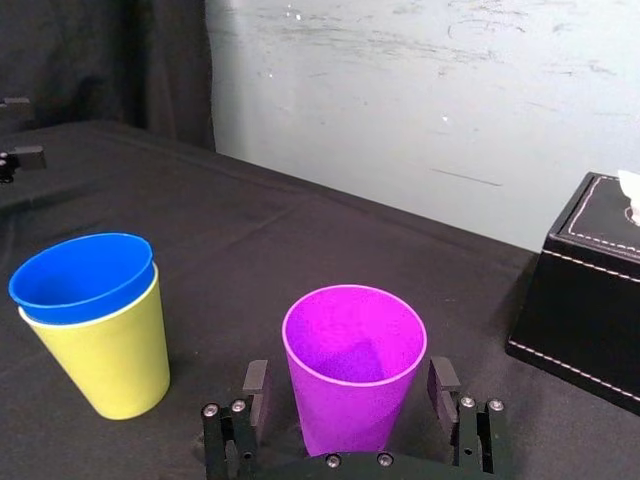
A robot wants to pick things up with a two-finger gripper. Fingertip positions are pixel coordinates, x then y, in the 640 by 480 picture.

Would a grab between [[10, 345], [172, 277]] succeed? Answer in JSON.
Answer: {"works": true}

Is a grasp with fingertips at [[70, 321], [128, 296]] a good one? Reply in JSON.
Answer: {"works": false, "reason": "too_narrow"}

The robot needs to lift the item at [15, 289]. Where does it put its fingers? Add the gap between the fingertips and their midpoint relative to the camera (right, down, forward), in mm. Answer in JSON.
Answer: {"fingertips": [[7, 345], [180, 281]], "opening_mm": 85, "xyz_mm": [-118, 34, 210]}

